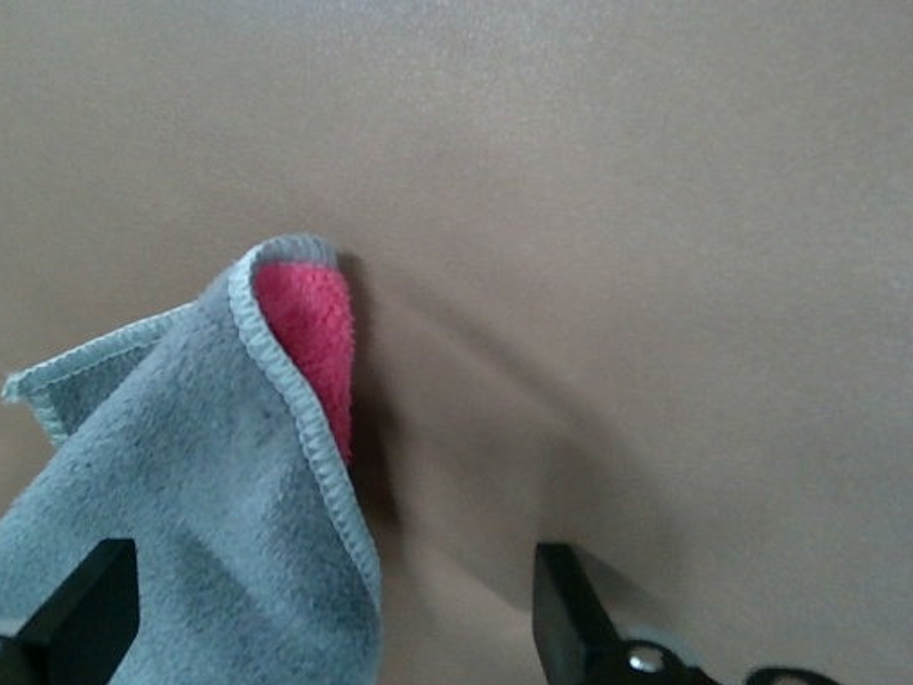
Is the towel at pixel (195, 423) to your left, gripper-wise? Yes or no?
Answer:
Yes.
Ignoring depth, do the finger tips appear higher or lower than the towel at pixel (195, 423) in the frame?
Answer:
Lower.
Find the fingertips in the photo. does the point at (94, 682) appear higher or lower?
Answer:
Lower.
